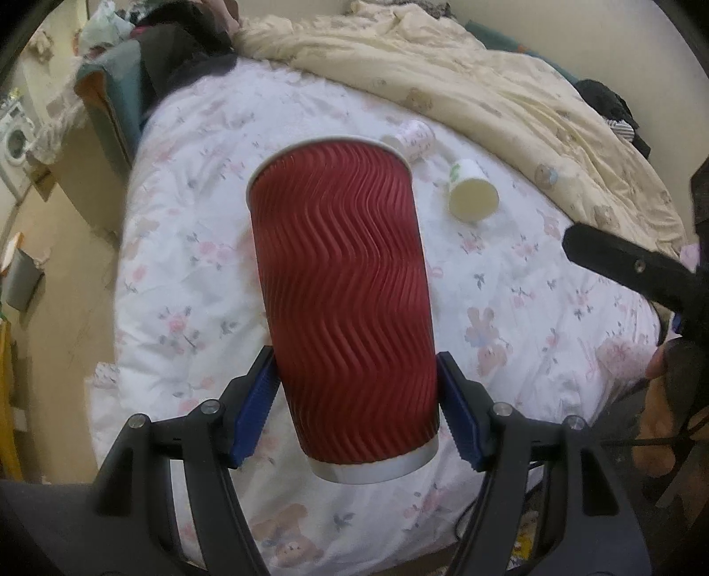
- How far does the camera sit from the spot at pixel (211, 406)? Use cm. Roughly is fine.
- Maybe 7 cm.
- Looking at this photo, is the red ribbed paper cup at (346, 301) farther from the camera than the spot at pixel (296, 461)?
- no
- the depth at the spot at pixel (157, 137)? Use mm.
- Somewhere near 322 mm.
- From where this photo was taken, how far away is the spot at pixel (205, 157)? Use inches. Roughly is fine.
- Estimated at 13 in.
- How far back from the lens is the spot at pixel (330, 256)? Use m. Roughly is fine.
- Close to 0.09 m.
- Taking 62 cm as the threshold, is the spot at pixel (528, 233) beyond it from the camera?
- no
